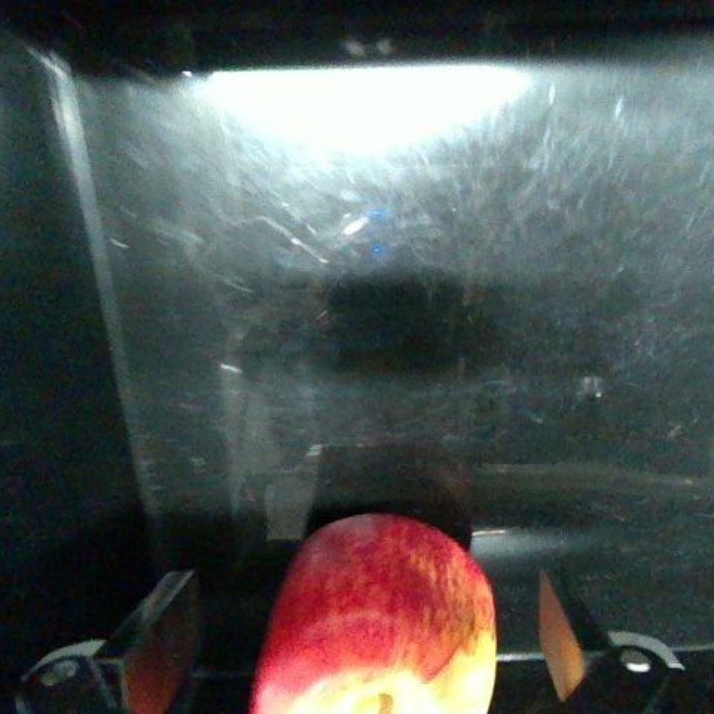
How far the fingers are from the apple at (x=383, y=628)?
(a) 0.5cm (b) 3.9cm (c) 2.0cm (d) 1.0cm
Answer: c
